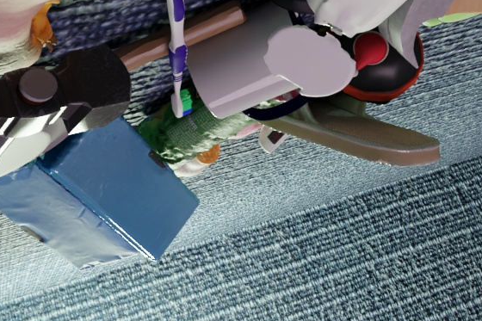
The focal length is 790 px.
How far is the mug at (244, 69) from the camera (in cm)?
70.1
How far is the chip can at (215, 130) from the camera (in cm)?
84.3
